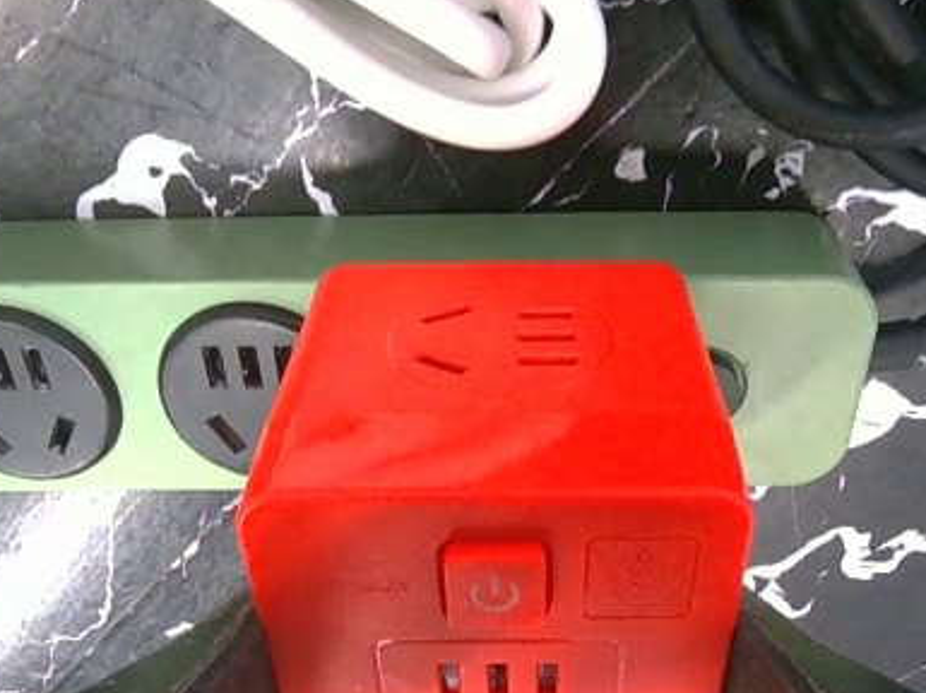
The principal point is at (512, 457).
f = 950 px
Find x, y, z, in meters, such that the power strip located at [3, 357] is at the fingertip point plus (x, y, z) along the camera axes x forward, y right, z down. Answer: (0.019, -0.089, -0.037)
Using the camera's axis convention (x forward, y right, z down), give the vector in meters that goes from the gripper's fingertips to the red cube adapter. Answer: (-0.042, 0.000, -0.013)
